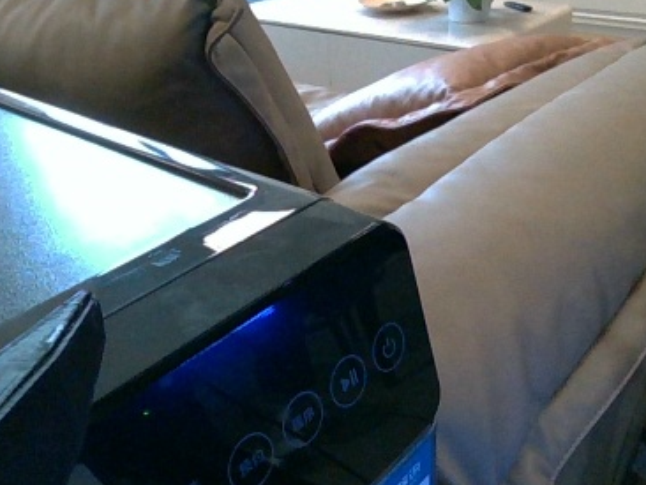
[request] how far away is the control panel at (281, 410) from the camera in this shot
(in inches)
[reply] 9.4 in
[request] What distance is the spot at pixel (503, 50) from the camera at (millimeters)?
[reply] 1175 mm
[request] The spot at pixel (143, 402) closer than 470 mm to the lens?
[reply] yes
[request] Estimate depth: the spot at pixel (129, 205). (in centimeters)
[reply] 31.7 cm
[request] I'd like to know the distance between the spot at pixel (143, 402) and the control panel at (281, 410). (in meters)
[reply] 0.055 m
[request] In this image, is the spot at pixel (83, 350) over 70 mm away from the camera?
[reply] yes
